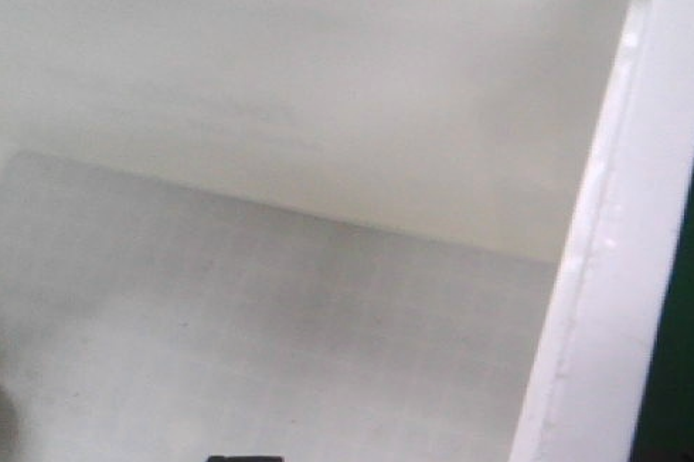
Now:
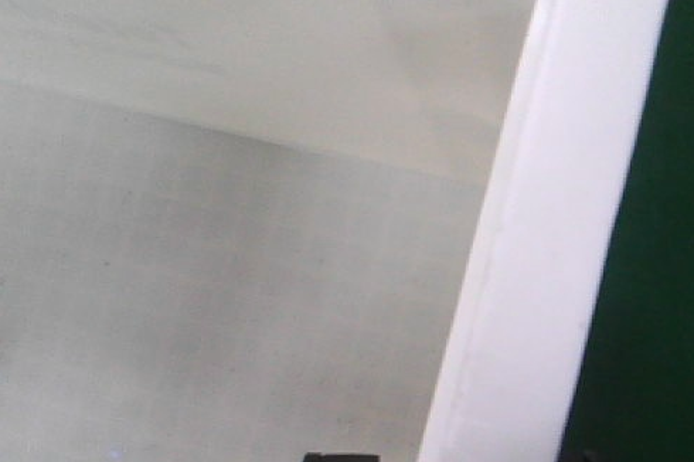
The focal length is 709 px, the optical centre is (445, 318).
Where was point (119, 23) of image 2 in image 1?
[254, 87]
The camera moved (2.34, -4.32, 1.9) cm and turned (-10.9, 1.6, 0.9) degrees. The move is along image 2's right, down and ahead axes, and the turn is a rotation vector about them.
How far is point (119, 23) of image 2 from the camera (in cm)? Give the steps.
Match in image 1: (254, 87)
Lens distortion: small
Corrected for the turn = (254, 87) rotated by (10.9, -1.6, -0.9) degrees = (210, -73)
Shift in y = -73 - 23 = -96 px
Pixels from centre = -73 - 318 = -391 px
Depth = (focal length · move down - pixels from centre · move ahead) / shift = (709 · (-4.32) - (-391) · 1.9) / (-96) = (-3062.88 - (-742.9)) / (-96) = -2319.98 / (-96) = 24.2 cm
